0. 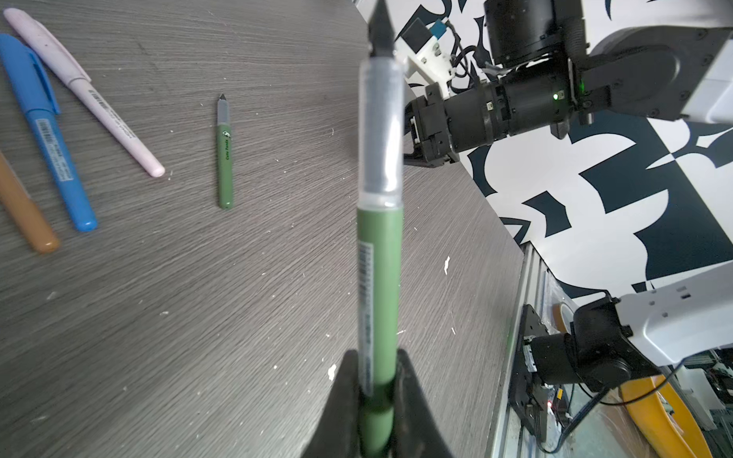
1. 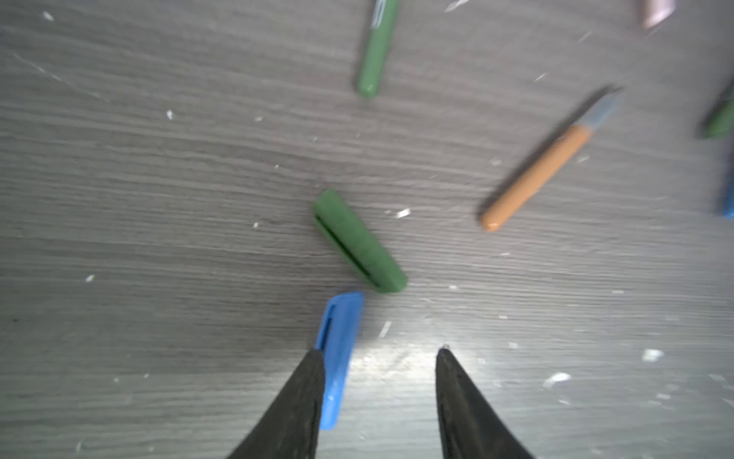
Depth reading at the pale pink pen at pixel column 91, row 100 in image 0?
about 19.3 cm

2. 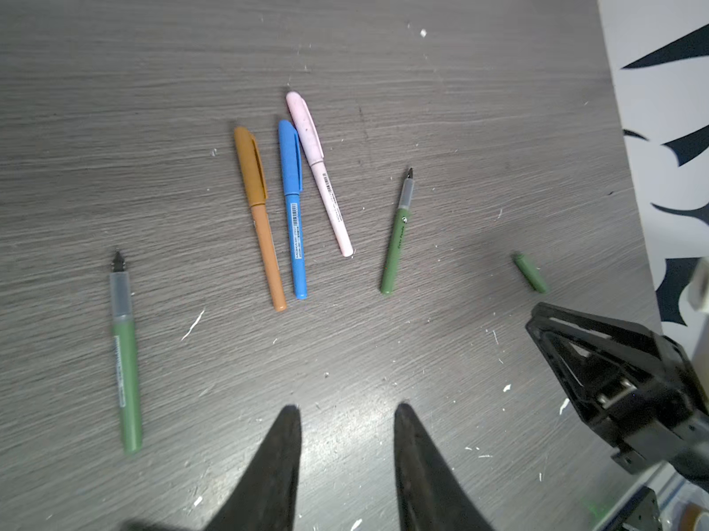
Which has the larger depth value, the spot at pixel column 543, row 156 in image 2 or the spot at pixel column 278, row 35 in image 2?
the spot at pixel column 543, row 156 in image 2

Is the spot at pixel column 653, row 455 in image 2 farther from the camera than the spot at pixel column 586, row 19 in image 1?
yes

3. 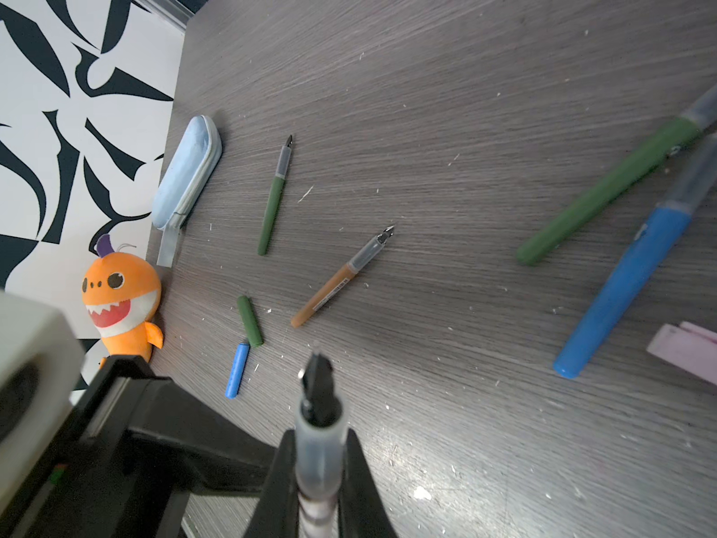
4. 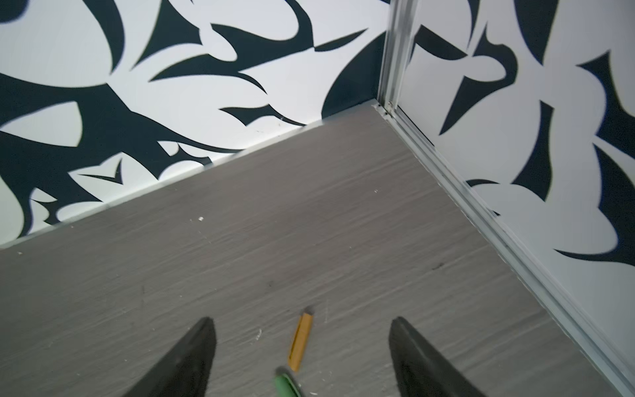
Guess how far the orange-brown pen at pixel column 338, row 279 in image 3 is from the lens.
about 24.7 cm

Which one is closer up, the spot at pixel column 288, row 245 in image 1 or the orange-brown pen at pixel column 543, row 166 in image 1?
the spot at pixel column 288, row 245 in image 1

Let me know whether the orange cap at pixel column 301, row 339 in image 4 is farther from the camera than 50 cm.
no

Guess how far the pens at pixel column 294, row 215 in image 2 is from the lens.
about 23.9 cm

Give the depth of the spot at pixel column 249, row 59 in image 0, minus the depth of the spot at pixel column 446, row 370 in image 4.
26.3 cm

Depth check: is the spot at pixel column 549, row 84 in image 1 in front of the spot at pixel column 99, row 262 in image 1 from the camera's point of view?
no

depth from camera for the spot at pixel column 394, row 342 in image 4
about 9.2 cm

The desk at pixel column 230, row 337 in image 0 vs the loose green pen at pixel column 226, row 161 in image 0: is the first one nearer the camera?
yes

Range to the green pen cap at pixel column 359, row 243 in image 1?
about 12.0 cm

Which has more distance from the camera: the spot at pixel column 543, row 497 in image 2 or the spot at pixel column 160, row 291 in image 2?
the spot at pixel column 543, row 497 in image 2

